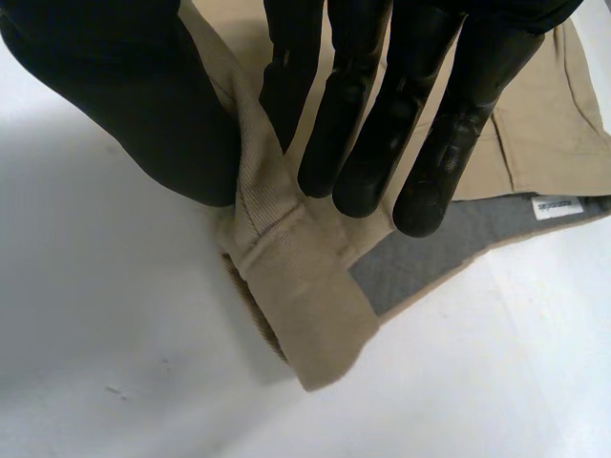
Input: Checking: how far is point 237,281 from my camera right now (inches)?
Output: about 5.5 inches
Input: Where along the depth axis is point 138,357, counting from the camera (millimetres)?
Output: about 123 millimetres
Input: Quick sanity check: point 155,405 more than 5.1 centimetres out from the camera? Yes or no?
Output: yes
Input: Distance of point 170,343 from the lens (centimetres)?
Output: about 12.8 centimetres
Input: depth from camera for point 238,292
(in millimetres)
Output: about 138 millimetres
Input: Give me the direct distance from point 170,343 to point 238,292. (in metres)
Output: about 0.029 metres
